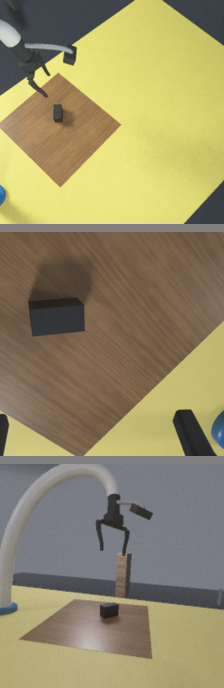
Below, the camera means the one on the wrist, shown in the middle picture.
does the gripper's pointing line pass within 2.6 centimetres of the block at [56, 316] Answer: no
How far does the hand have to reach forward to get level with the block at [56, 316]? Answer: Around 17.5 centimetres to go.
